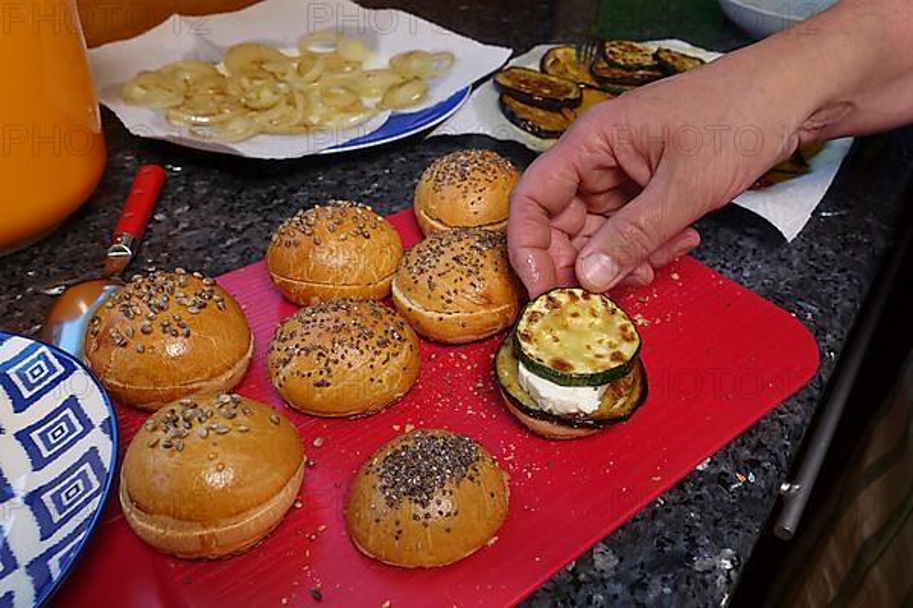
<question>Range to the open burger (cm)? Roughly is fine.</question>
<answer>around 52 cm</answer>
<question>Range to the poppy seed bun at <210, 476> (cm)? Roughly is fine.</question>
<answer>around 48 cm</answer>
<question>Range to point <694, 502> (cm)? Roughly is fine.</question>
<answer>around 51 cm</answer>
<question>Range to the grilled zucchini slice at <601, 417> (cm)? Roughly is fine.</question>
<answer>around 52 cm</answer>
<question>Range to point <61, 263> (cm)? Roughly is fine.</question>
<answer>around 62 cm</answer>
<question>Range to point <884, 359> (cm)? Roughly is fine.</question>
<answer>around 75 cm</answer>
<question>More than 100 cm between the camera and point <227, 257>? Yes or no?</question>
<answer>no</answer>
<question>Not the pixel distance, the real one: how far is the poppy seed bun at <210, 476> from the open burger at <571, 365> (cm)? Roughly is fine.</question>
<answer>around 16 cm</answer>
